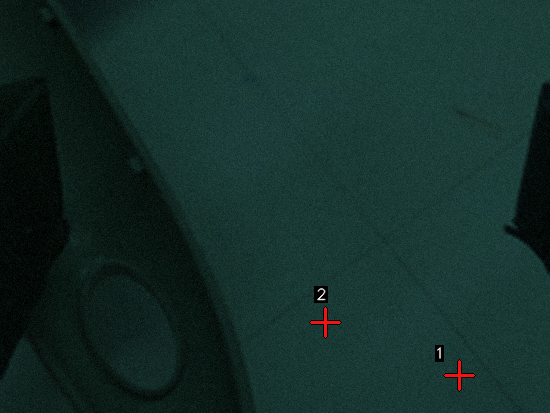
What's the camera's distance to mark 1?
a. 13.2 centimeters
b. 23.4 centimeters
a.
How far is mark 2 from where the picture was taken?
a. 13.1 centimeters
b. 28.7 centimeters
a.
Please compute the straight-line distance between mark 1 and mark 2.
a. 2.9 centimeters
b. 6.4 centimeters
a.
